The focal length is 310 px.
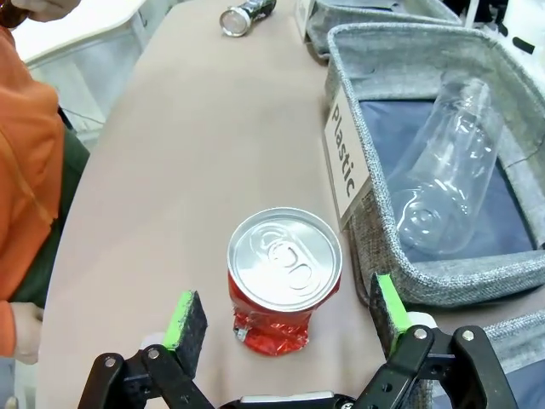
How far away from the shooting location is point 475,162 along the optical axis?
11.35 inches

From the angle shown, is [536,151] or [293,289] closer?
[293,289]

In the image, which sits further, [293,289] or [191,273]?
[191,273]

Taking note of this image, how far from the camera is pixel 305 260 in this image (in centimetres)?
13.4

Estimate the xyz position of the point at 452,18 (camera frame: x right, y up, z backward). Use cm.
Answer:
(27.5, 29.2, -35.1)

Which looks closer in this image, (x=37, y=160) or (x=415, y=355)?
(x=415, y=355)

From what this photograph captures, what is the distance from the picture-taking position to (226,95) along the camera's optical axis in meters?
0.39

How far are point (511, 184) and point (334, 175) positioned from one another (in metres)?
0.20

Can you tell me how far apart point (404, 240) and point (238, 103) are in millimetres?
259

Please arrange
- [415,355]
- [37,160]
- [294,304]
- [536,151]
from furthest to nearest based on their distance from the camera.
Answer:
[37,160] > [536,151] > [294,304] > [415,355]

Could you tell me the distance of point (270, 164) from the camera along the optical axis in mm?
318

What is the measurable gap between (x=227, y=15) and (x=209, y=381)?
20.41 inches

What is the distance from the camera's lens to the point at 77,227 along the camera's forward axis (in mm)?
295

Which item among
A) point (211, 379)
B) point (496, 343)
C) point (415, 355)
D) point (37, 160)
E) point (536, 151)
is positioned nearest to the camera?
point (415, 355)

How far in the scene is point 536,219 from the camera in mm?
234

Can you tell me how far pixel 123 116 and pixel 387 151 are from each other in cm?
34.7

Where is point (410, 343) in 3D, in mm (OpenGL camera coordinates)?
(44, -42, -85)

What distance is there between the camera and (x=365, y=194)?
0.699ft

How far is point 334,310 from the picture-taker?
0.23m

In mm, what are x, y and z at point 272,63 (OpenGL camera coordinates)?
(0, 215, -422)

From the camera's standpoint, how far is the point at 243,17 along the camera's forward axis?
1.457ft

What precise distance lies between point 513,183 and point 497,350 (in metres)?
0.20

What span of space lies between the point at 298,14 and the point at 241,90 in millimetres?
228
